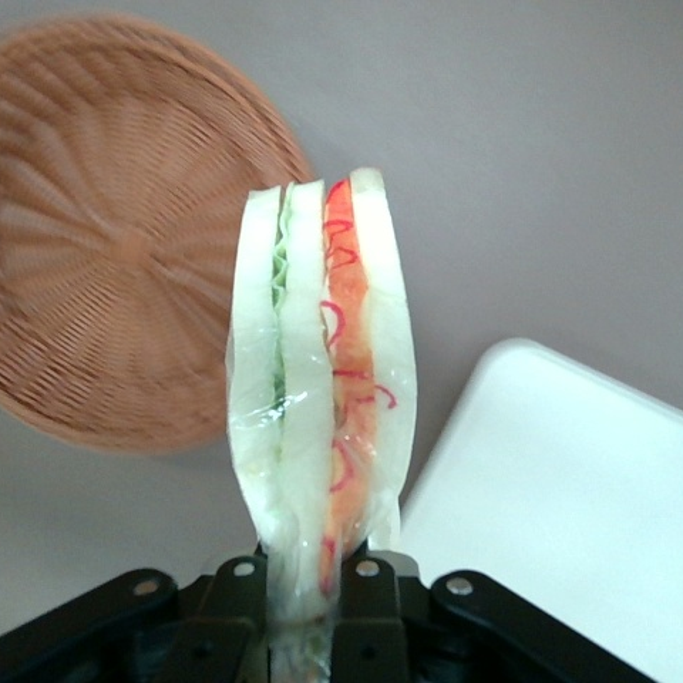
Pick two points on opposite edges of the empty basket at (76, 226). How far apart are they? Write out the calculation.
Actual span: about 28.7 cm
Edges: (23, 420), (159, 28)
Span in pixels = sqrt((159 - 23)^2 + (420 - 28)^2) = 415 px
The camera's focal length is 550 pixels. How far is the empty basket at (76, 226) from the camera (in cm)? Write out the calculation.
Distance = focal length * actual span / span in pixels = 550 * 28.7 / 415 = 38.0 cm
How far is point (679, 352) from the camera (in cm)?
44.4
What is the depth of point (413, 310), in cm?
43.9
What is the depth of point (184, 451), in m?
0.47
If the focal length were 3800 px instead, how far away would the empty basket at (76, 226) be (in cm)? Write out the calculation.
Distance = focal length * actual span / span in pixels = 3800 * 28.7 / 415 = 262.8 cm
